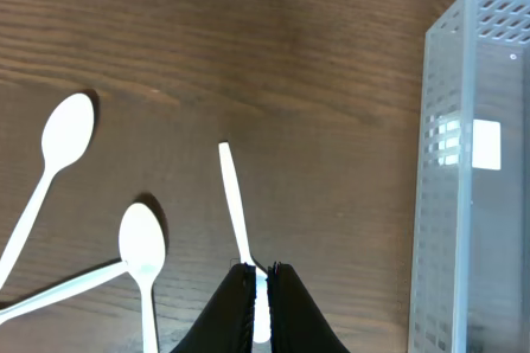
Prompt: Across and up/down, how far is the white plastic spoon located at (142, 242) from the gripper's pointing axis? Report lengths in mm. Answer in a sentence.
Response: To center the white plastic spoon located at (142, 242) on the tool axis, the gripper moves 93 millimeters left and 134 millimeters down.

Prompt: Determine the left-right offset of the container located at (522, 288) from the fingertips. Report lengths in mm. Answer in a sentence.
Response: Relative to the jaws, the side-to-side position of the container located at (522, 288) is 237 millimeters right.

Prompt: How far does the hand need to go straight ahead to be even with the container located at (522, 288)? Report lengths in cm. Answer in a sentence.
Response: Along the tool axis, the container located at (522, 288) sits beyond the tool tip by 18.0 centimeters.

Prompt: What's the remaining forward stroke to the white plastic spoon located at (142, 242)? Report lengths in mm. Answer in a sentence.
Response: The remaining forward travel before the fingers are even with the white plastic spoon located at (142, 242) is 176 millimeters.

